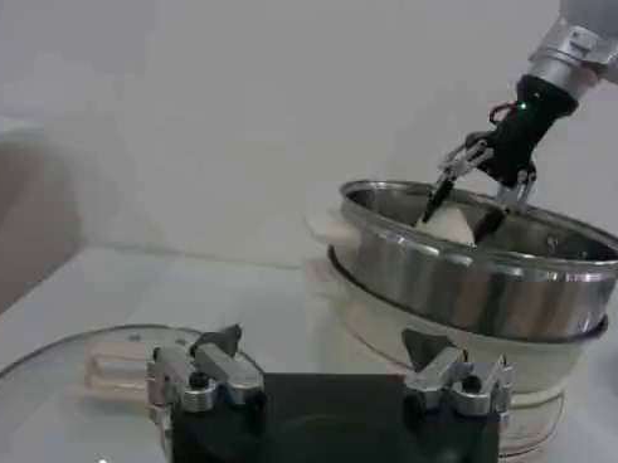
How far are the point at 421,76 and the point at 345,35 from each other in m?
0.14

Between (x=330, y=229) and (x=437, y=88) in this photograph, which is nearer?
(x=330, y=229)

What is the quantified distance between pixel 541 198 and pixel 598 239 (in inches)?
14.01

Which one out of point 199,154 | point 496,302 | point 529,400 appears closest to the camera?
point 496,302

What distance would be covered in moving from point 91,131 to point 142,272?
0.26 m

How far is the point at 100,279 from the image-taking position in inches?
25.57

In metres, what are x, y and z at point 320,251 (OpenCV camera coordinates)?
(0.021, 0.037, 0.787)

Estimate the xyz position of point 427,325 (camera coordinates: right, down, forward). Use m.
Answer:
(0.099, 0.079, 0.350)

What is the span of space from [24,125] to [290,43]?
17.77 inches

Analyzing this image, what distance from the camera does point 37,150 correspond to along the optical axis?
71.3cm

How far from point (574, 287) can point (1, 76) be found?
84.5cm

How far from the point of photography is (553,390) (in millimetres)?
385

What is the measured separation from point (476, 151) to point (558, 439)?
329mm

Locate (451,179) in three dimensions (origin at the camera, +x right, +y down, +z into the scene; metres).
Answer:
(0.165, -0.061, 0.483)

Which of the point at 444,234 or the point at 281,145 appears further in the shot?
the point at 281,145

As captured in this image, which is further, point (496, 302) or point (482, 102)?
point (482, 102)

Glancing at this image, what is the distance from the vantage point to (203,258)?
2.559 ft

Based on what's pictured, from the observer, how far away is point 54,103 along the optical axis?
0.69m

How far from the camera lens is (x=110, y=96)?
68.4cm

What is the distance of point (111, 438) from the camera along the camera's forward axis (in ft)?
1.23

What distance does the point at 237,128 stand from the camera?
707 mm

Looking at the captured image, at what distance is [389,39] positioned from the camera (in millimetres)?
662

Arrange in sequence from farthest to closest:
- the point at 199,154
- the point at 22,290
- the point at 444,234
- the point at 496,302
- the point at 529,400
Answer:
the point at 22,290 → the point at 199,154 → the point at 444,234 → the point at 529,400 → the point at 496,302
